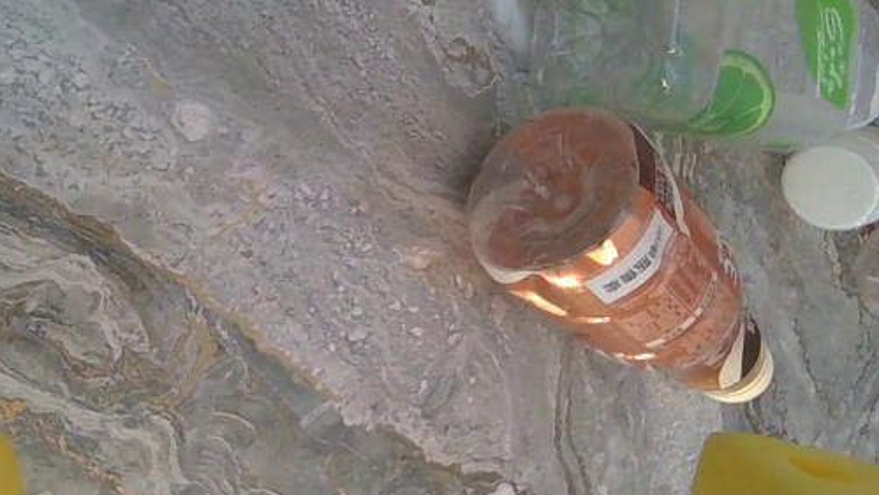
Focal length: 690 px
### If the photo is trimmed a little at a time from the bottom, which of the white cap @ (839, 182) or the green-labelled bottle @ (707, 36) gets cut off first?
the white cap

### In a sideways sweep starting at the far right edge of the camera view, does the gripper line up with the red-brown bottle @ (610, 254) after or before its current spot?
before

### Suppose the picture is drawn on a screen starting at its top row. Which shows up first, the white cap @ (839, 182) or the green-labelled bottle @ (707, 36)?
the green-labelled bottle

### Split the photo with one vertical cut so the green-labelled bottle @ (707, 36) and the white cap @ (839, 182) land in different parts: is the green-labelled bottle @ (707, 36) in the right or left part?
left

### Suppose a lens blur is added that grows stronger with distance from the camera. Which of the red-brown bottle @ (610, 254) or the white cap @ (839, 182) would be more blurred?
the white cap

### As the camera sees it, on which side, left or right, is the red-brown bottle @ (610, 254) free to be touched without a sideways swipe also catching the white cap @ (839, 182)?
left

